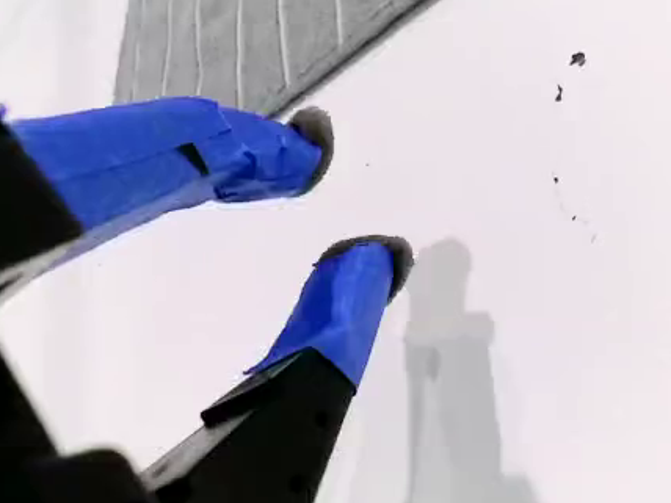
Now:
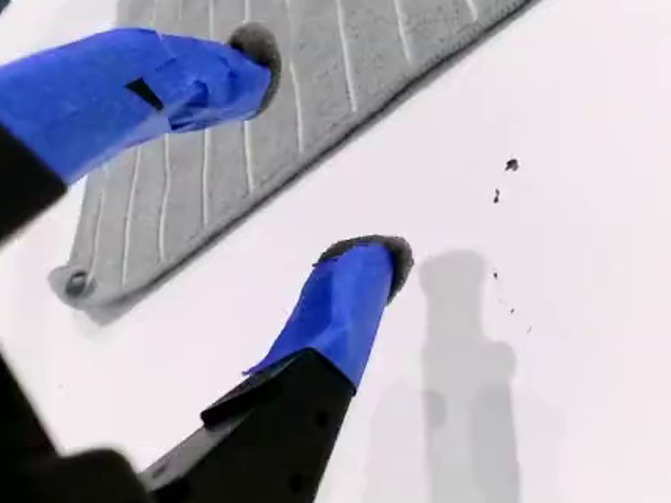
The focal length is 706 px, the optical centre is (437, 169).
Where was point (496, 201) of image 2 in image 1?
[558, 99]
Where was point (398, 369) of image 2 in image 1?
[449, 278]
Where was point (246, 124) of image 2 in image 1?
[281, 12]
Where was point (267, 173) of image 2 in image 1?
[304, 65]
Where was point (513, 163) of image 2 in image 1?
[579, 57]
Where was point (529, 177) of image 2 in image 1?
[600, 74]
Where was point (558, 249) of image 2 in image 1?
[633, 156]
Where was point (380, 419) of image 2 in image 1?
[428, 329]
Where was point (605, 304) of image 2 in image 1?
out of view
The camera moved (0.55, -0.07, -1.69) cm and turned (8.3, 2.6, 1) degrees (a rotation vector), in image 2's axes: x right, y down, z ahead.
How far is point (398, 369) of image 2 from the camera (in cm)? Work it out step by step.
Match in image 1: (449, 278)
Lens distortion: small
With the camera's turn undone = (449, 278) rotated by (-8.3, -2.6, -1) degrees = (420, 386)
Shift in x = 420 - 398 = 22 px
Pixels from centre = 420 - 437 = -17 px
Depth = (focal length · move right - pixels from centre · move ahead) / shift = (706 · 0.55 - (-17) · (-1.69)) / 22 = (388.3 - 28.73) / 22 = 359.57 / 22 = 16.3 cm
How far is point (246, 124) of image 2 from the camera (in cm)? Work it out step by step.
Match in image 1: (281, 12)
Lens distortion: small
With the camera's turn undone = (281, 12) rotated by (-8.3, -2.6, -1) degrees = (249, 119)
Shift in y = 119 - 124 = -5 px, too small to triangulate
Estimated depth ≈ 26.4 cm
